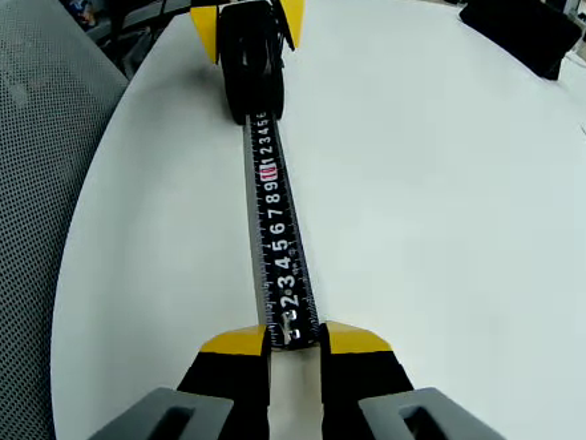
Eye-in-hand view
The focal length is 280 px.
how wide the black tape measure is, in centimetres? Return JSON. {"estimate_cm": 2.2}
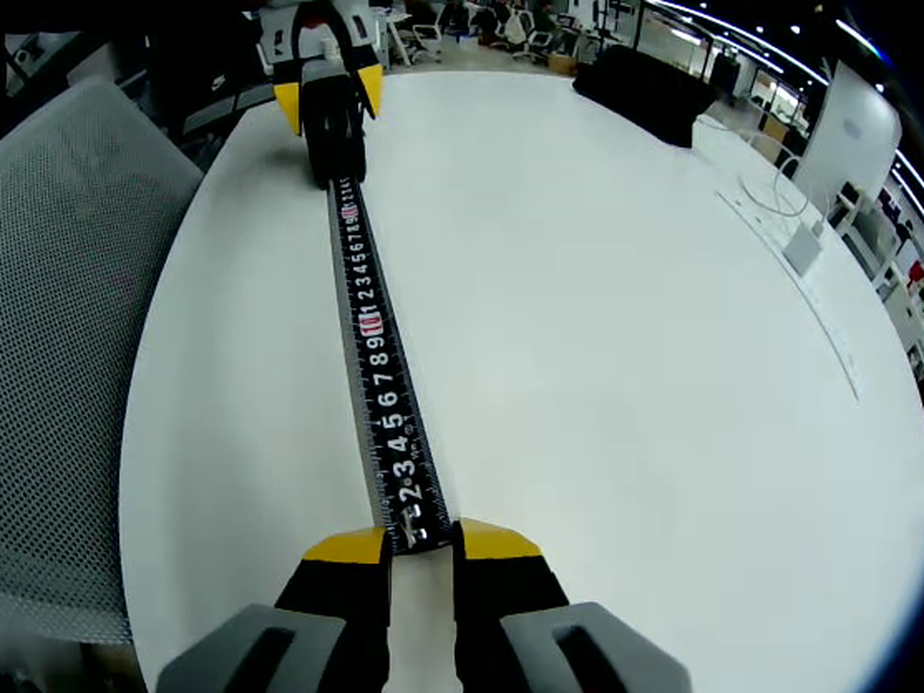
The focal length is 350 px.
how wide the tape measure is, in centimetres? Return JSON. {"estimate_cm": 2.5}
